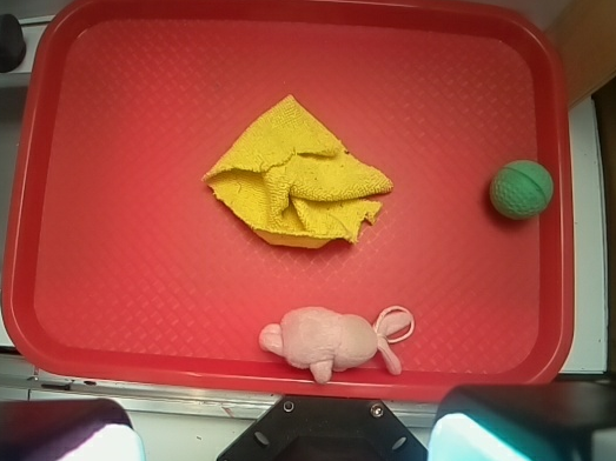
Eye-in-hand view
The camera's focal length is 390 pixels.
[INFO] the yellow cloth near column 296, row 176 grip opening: 11.6cm
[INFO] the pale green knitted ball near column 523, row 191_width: 4.2cm
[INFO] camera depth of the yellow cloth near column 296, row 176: 28.4cm
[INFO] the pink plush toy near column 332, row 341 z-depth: 25.0cm
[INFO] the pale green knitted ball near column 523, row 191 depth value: 25.9cm
